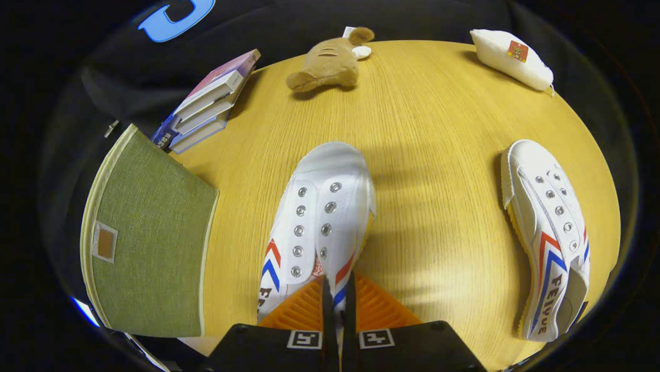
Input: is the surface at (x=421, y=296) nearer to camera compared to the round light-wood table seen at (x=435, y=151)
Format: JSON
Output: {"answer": true}
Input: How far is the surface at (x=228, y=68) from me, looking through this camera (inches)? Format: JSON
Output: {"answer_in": 14.2}
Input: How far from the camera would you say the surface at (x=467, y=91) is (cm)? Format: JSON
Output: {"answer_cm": 24.4}
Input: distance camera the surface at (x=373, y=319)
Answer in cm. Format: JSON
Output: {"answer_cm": 8.0}
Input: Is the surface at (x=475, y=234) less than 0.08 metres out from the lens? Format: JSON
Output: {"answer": false}
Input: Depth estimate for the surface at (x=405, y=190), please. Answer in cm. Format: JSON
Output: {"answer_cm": 19.6}
